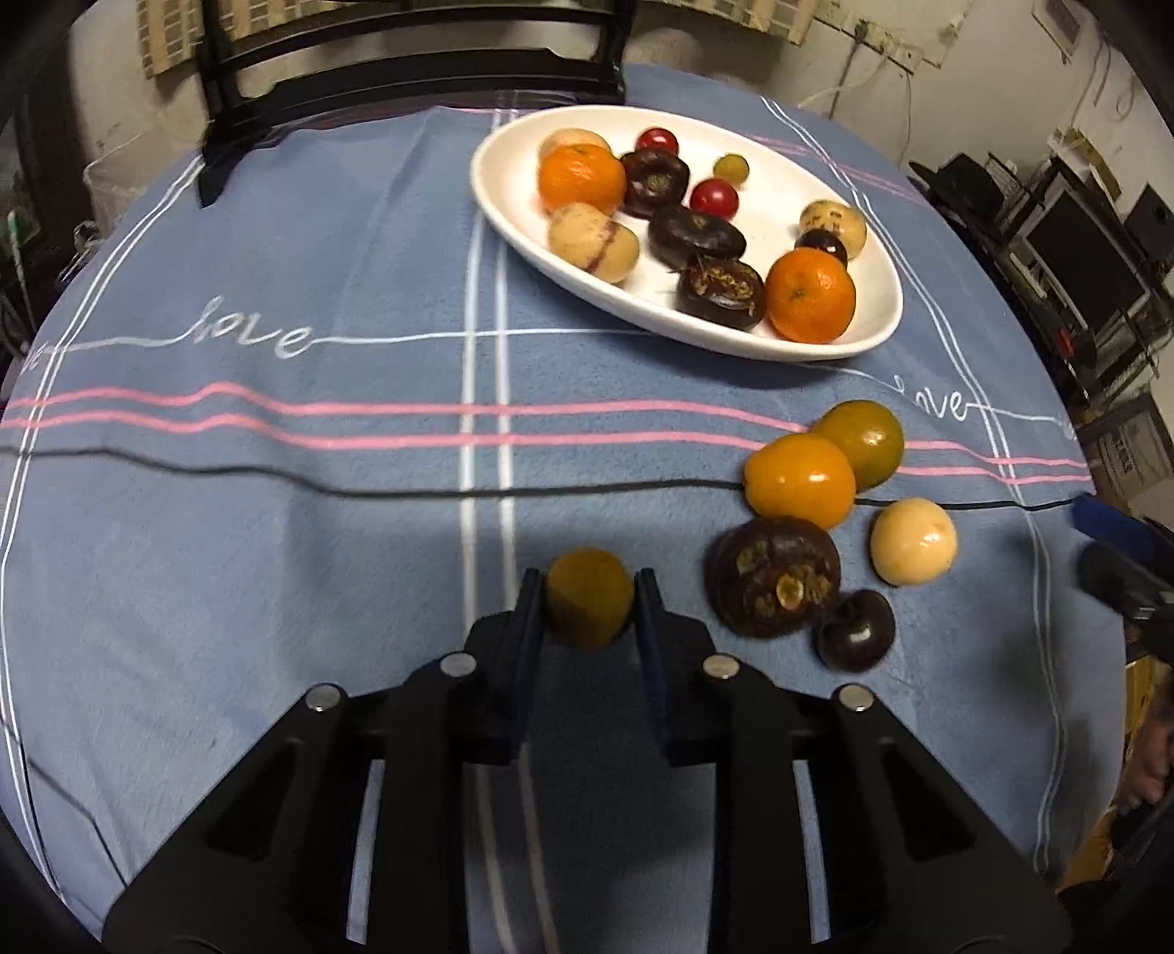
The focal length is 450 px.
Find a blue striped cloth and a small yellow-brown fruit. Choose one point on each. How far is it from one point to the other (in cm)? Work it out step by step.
Blue striped cloth: pixel (293, 470), depth ≈ 13.6 cm
Small yellow-brown fruit: pixel (588, 599), depth ≈ 10.9 cm
Offset in the image plane ≈ 11.0 cm
Depth offset = 13.6 - 10.9 = 2.7 cm
Distance = sqrt(offset in the image plane^2 + depth offset^2) = sqrt(11.0^2 + 2.7^2) = 11.3 cm
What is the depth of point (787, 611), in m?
0.13
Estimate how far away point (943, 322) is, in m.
0.24
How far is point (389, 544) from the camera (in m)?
0.14
